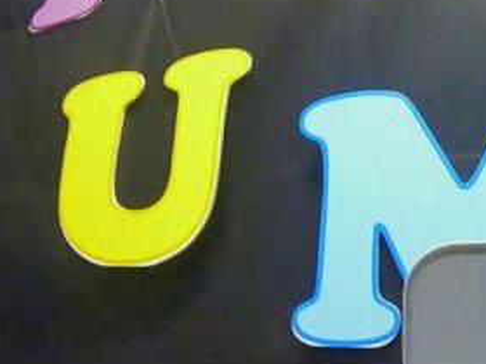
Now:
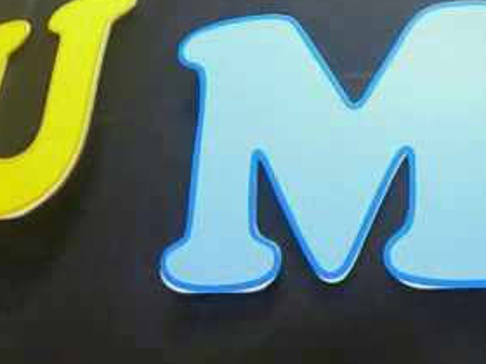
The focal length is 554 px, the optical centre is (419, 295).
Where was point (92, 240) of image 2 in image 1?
[218, 287]
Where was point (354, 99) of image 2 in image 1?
[465, 179]
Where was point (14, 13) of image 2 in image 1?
[124, 61]
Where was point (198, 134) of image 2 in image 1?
[324, 205]
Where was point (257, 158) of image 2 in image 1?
[379, 231]
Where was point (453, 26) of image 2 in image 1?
out of view
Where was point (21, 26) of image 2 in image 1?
[134, 78]
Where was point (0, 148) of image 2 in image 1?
[127, 199]
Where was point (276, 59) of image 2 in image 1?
[392, 138]
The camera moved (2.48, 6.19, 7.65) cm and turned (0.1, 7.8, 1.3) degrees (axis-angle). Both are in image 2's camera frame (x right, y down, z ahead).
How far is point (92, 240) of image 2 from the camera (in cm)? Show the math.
Match in image 1: (218, 287)
Lens distortion: too large to triangulate
Depth by eye ~ 47.0 cm
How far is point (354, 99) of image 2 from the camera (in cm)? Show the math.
Match in image 1: (465, 179)
Lens distortion: too large to triangulate
Depth by eye ~ 43.8 cm
